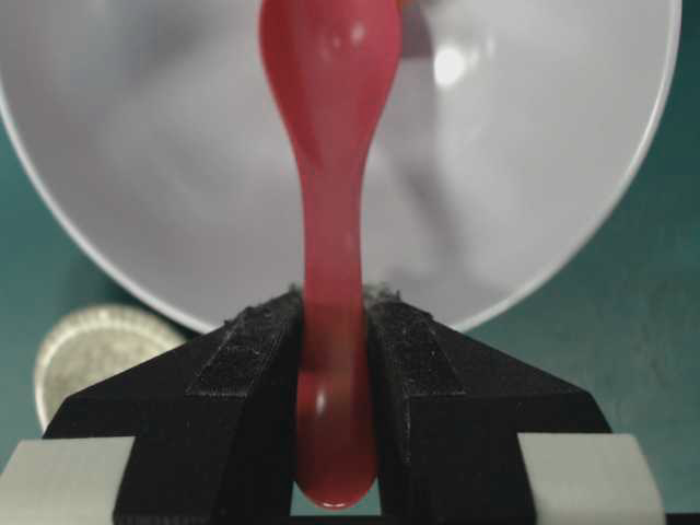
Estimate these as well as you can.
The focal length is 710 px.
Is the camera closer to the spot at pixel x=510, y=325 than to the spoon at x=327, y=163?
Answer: no
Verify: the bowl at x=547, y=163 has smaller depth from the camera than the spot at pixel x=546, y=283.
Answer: yes
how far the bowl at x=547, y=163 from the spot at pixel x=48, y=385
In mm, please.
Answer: 177 mm
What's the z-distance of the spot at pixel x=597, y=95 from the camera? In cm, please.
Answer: 16.7 cm
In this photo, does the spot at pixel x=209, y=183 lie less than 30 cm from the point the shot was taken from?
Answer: yes
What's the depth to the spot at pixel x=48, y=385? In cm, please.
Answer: 24.2 cm
